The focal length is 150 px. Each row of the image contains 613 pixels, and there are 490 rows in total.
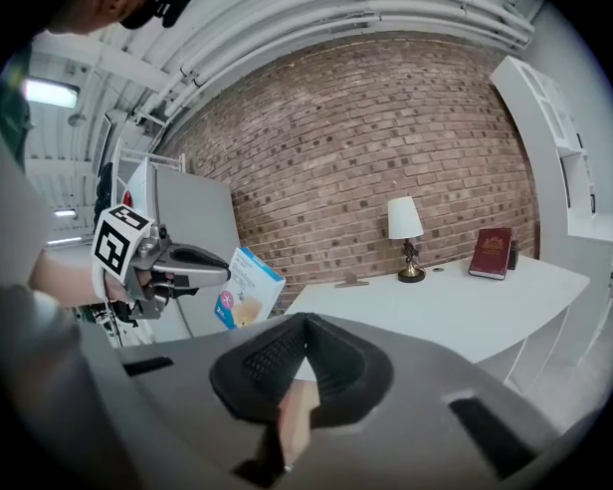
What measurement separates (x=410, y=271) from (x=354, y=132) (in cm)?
79.1

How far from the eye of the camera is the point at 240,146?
0.92 meters

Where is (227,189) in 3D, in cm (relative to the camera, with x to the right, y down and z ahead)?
(-52.7, -36.5, 89.4)

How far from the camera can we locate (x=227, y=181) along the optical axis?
99.4cm

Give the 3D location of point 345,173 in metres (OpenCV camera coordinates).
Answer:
(0.216, -0.388, 0.758)

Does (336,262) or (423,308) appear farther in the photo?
(336,262)

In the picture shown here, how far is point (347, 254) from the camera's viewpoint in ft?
2.70

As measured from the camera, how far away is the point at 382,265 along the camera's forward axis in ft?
2.54

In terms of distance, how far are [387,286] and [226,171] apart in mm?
1283

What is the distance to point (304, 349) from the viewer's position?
0.10 metres

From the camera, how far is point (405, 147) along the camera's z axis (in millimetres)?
636

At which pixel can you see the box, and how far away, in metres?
(247, 288), 0.199 metres

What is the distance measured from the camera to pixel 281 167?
0.86 metres

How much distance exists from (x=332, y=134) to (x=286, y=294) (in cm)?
103.7

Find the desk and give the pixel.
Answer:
[453, 302]

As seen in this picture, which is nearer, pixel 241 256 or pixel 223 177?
pixel 241 256

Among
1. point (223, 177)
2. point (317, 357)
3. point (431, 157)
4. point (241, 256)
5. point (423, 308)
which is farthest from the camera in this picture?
point (223, 177)

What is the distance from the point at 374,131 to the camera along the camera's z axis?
66.8cm

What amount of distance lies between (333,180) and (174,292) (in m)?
0.82
